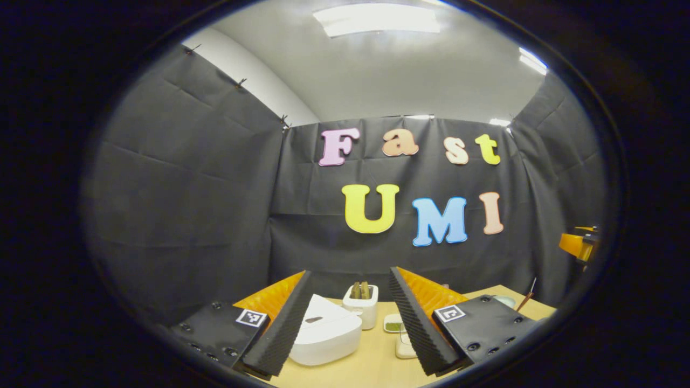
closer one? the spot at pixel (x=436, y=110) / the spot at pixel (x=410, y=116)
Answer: The spot at pixel (x=410, y=116)
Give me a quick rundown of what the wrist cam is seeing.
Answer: Fisheye view of a light wood tabletop with a few white items on it, including a small container holding brownish pieces. Two gripper fingers with black ridged faces come in from the bottom, and dark cloth hangs around the workspace. Large colourful letters are fixed to the cloth at the back.
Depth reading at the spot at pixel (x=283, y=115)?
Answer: 1.46 m
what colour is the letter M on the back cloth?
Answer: Blue
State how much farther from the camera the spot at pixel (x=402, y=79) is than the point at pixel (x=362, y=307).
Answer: 1.21 m
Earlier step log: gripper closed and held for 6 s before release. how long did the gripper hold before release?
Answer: 6 s
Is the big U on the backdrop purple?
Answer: No, it's yellow.
